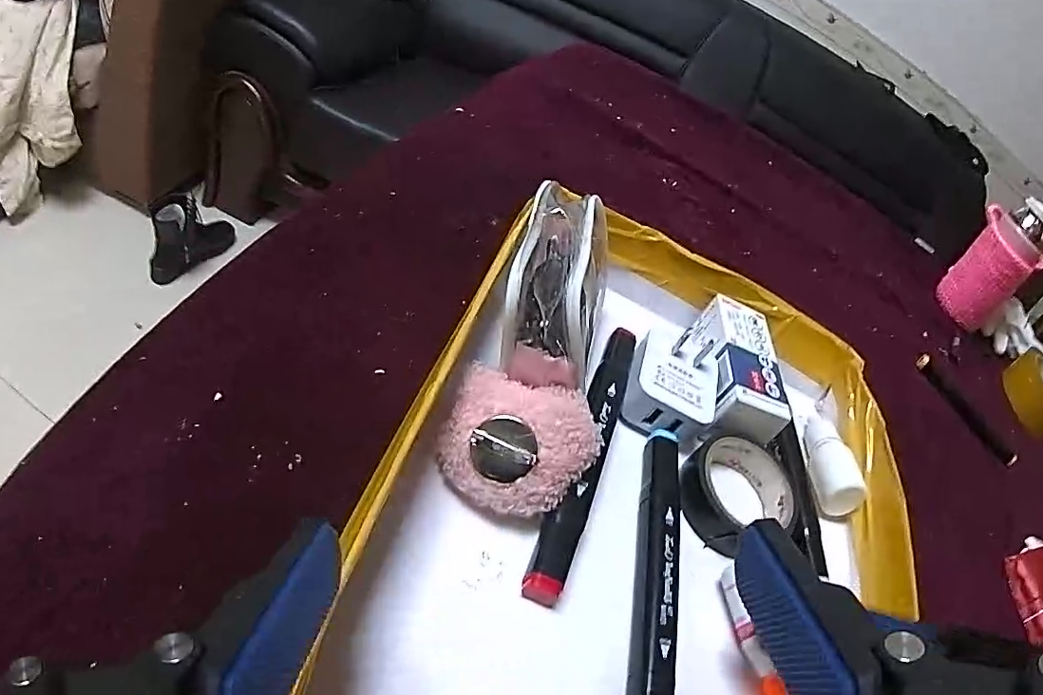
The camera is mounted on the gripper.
Query: Were the two exactly the same model, which would appear tinier in this gripper's view, the blue-capped black marker at pixel [657, 581] or the yellow tape roll? Answer in JSON.
Result: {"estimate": "the yellow tape roll"}
Query: Drag the pink knitted cup horizontally toward the nearest side edge of the frame. Which of its sides is at the front, right or left? Answer in JSON.
Result: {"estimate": "right"}
Query: To tow the pink knitted cup toward the nearer side edge of the picture, do you pull it left? Answer in JSON.
Result: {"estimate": "no"}
Query: Which way should the camera turn, right or left, for the yellow tape roll to leave the frame before whatever is at the centre of the current view does? Answer in JSON.
Result: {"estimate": "left"}
Query: Consider two claims. First: the pink knitted cup is farther from the lens than the blue-capped black marker at pixel [657, 581]. Second: the blue-capped black marker at pixel [657, 581] is farther from the lens than the pink knitted cup. Which one is correct, the first claim or the second claim? Answer in JSON.
Result: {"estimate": "the first claim"}
Query: To centre the yellow tape roll in the photo, should the yellow tape roll be slid right or left, as seen from the camera? Answer in JSON.
Result: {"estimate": "left"}
